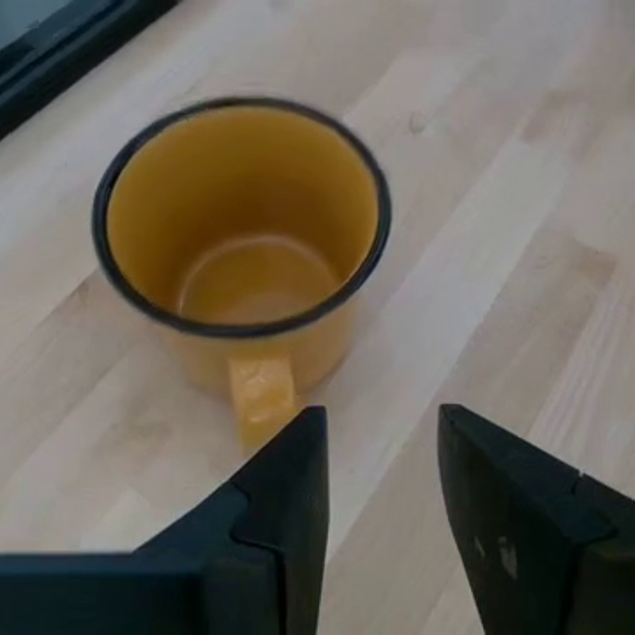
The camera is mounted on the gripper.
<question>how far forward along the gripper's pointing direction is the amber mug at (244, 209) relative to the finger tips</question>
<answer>about 19.7 centimeters</answer>
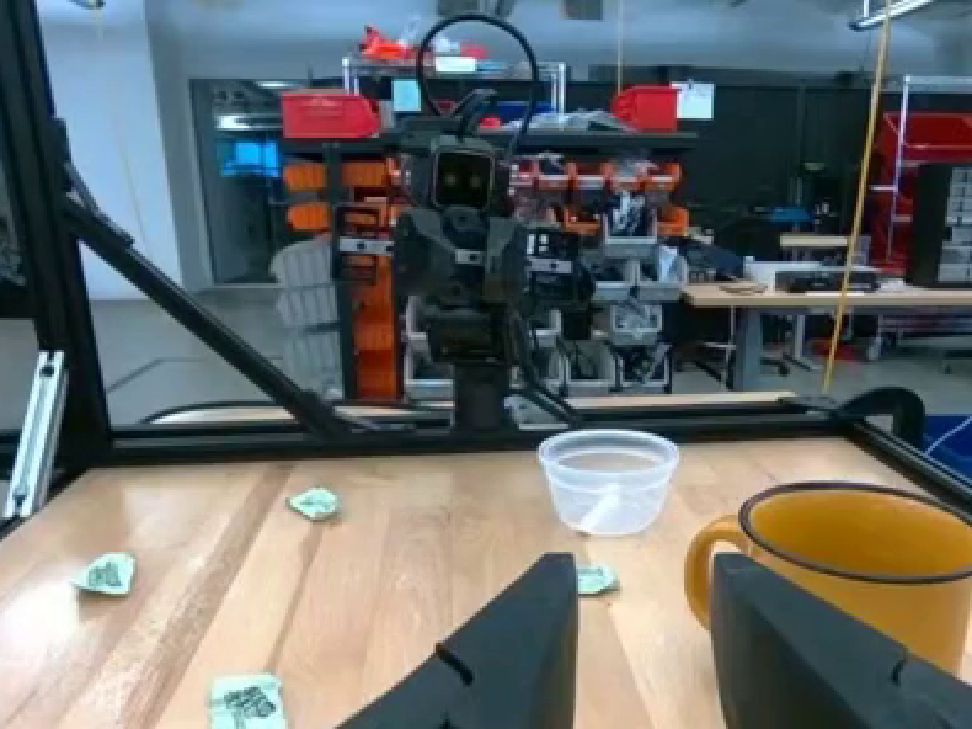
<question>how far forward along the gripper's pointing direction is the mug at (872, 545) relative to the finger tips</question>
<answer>about 27.1 centimeters</answer>
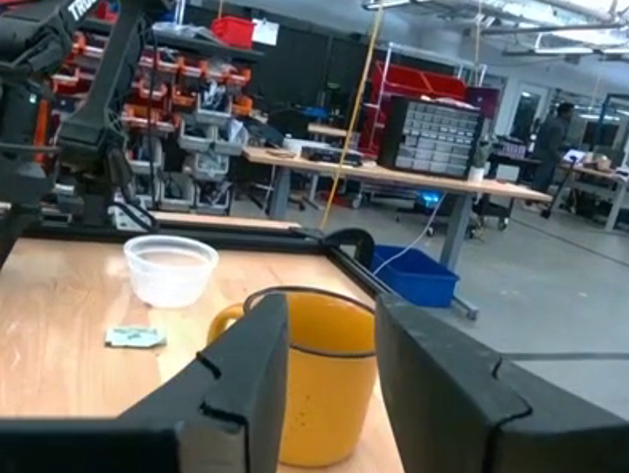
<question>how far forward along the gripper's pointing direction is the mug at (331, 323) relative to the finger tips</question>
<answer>about 27.4 centimeters</answer>
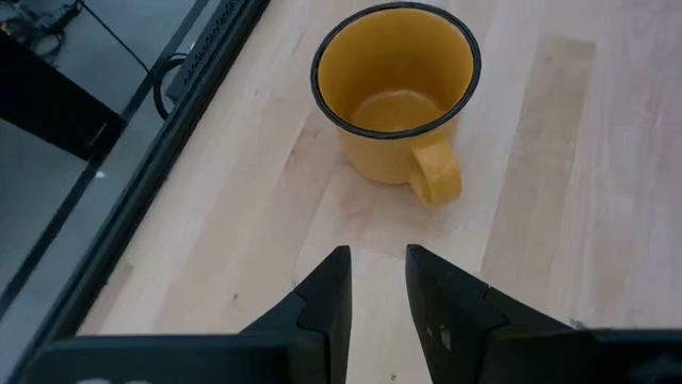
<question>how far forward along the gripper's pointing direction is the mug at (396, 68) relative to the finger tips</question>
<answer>about 21.8 centimeters</answer>
